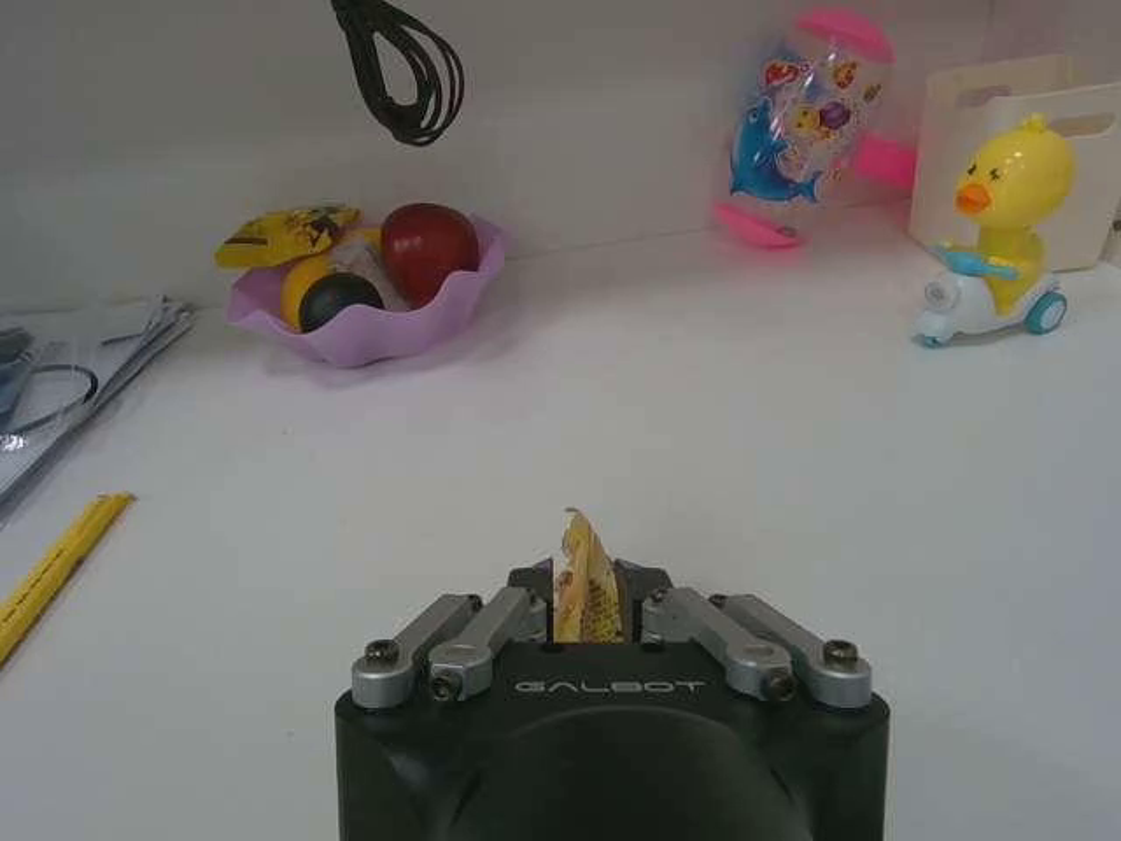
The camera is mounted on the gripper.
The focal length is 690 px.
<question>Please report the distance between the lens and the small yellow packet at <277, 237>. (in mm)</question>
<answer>approx. 530 millimeters</answer>
